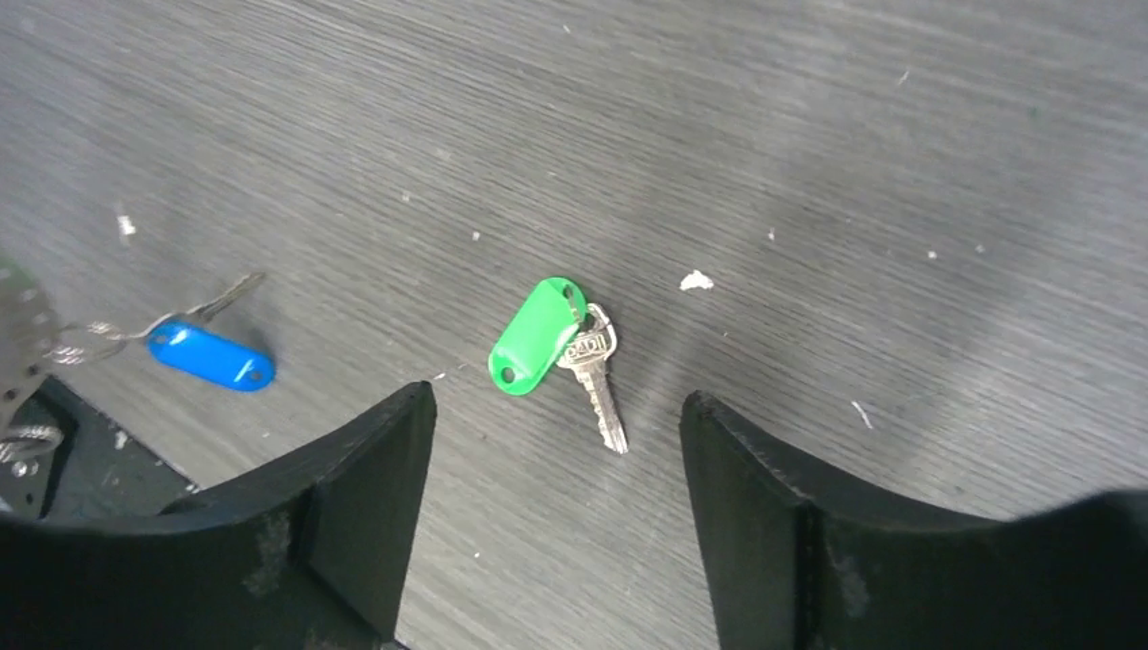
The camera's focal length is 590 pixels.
[request] Suppose the green key located at (539, 331) is rotated so it points at the blue key located at (184, 345). Does it then point left or right in the camera's view?
[reply] left
[request] Turn the picture a quarter turn counterclockwise: would the green key located at (539, 331) be below or above the blue key located at (184, 345)?
[reply] above
